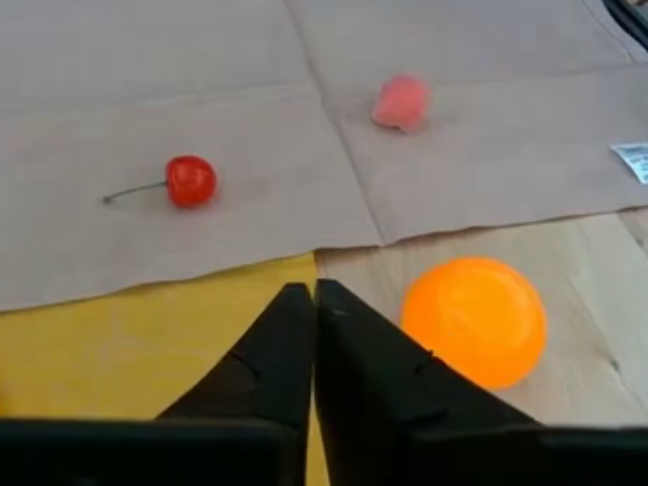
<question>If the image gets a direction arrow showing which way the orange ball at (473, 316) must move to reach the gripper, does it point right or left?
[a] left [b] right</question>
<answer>a</answer>
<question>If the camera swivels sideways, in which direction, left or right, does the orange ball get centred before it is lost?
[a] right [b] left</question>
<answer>a</answer>
